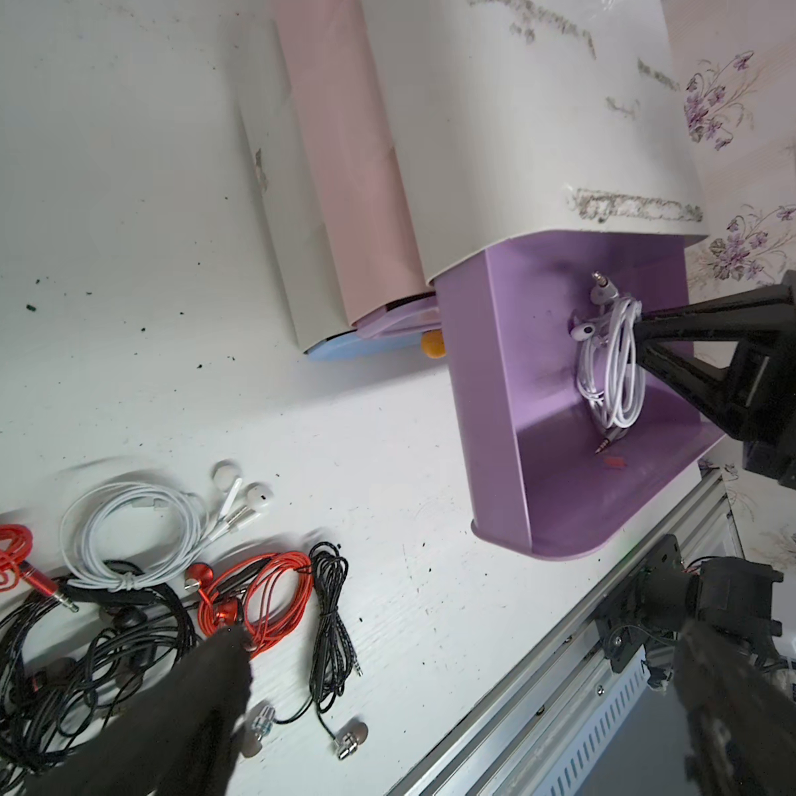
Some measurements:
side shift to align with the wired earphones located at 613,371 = 9.6 centimetres to the right.
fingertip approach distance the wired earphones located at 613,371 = 19.7 centimetres.
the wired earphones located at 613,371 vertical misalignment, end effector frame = 3.0 centimetres down.
